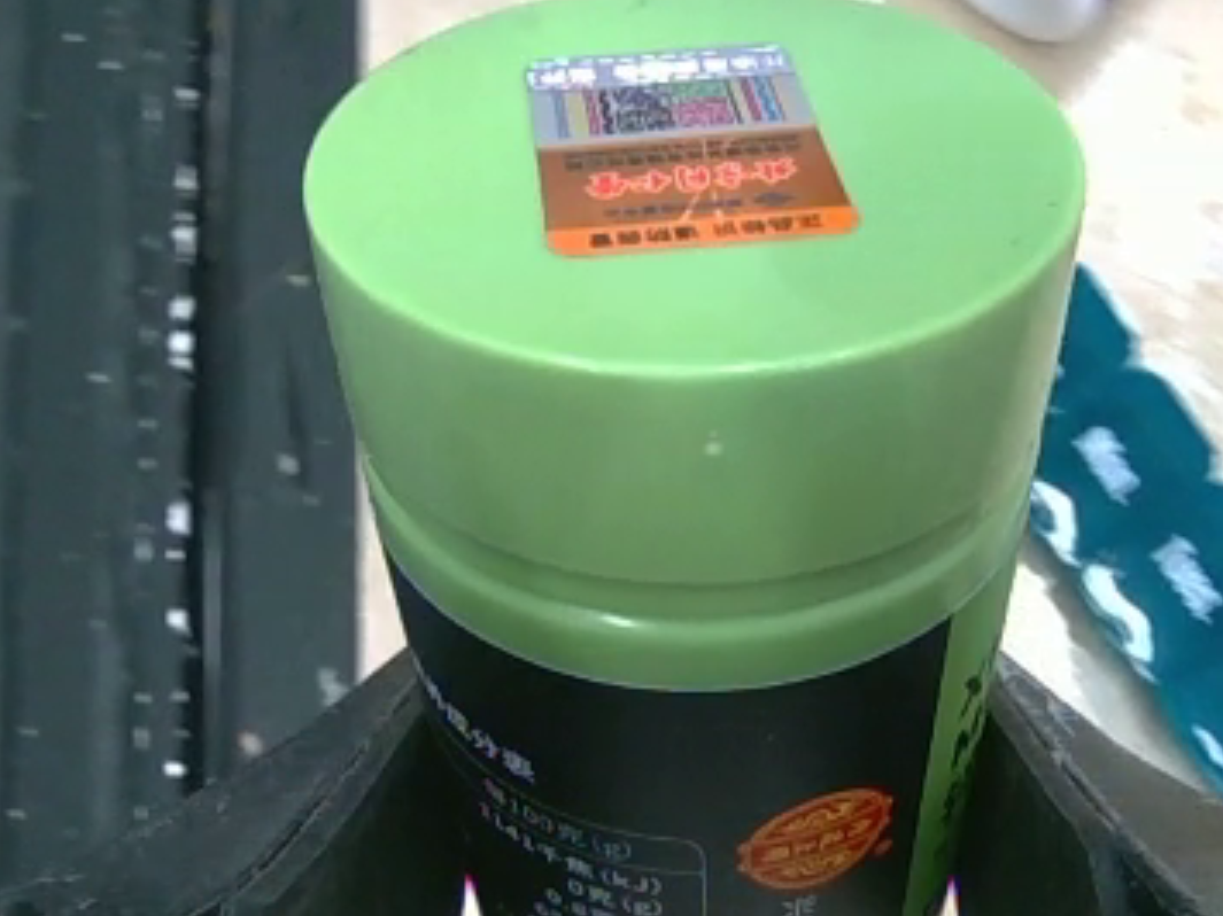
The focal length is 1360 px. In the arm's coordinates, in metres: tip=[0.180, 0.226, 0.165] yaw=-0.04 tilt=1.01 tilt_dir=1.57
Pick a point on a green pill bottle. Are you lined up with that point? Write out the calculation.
Green pill bottle: at (694, 266)
Spot straight below the gripper: (713, 666)
Error right in the image ≈ 0.004 m
Error up in the image ≈ 0.020 m
Image right, in the arm's axes = (cos(yaw), sin(yaw)) = (cos(-0.04), sin(-0.04)) = (0.999, -0.040)
Image up, in the arm's axes = (-sin(yaw), cos(yaw)) = (0.040, 0.999)
Move = error right × image right + error up × image up = 0.004 × (0.999, -0.040) + 0.020 × (0.040, 0.999) = (0.005, 0.020) m
New position = tip + move = (0.180, 0.226) + (0.005, 0.020) = (0.185, 0.246) m
Length of the move = √(0.005² + 0.020²) = 0.021 m
Lined up (within 0.02 m)? 0.021 ≥ 0.02, so no
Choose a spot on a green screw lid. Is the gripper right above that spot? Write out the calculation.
Green screw lid: at (763, 363)
Spot straight below the gripper: (713, 666)
Error right in the image ≈ 0.008 m
Error up in the image ≈ 0.014 m
Image right, in the arm's axes = (cos(yaw), sin(yaw)) = (cos(-0.04), sin(-0.04)) = (0.999, -0.040)
Image up, in the arm's axes = (-sin(yaw), cos(yaw)) = (0.040, 0.999)
Move = error right × image right + error up × image up = 0.008 × (0.999, -0.040) + 0.014 × (0.040, 0.999) = (0.009, 0.014) m
New position = tip + move = (0.180, 0.226) + (0.009, 0.014) = (0.189, 0.240) m
Length of the move = √(0.009² + 0.014²) = 0.017 m
Lined up (within 0.02 m)? 0.017 < 0.02, so yes
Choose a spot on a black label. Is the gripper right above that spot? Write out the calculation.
Black label: at (687, 859)
Spot straight below the gripper: (713, 666)
Error right in the image ≈ 0.002 m
Error up in the image ≈ -0.015 m
Image right, in the arm's axes = (cos(yaw), sin(yaw)) = (cos(-0.04), sin(-0.04)) = (0.999, -0.040)
Image up, in the arm's axes = (-sin(yaw), cos(yaw)) = (0.040, 0.999)
Move = error right × image right + error up × image up = 0.002 × (0.999, -0.040) + (-0.015) × (0.040, 0.999) = (0.001, -0.015) m
New position = tip + move = (0.180, 0.226) + (0.001, -0.015) = (0.181, 0.211) m
Length of the move = √(0.001² + (-0.015)²) = 0.015 m
Lined up (within 0.02 m)? 0.015 < 0.02, so yes
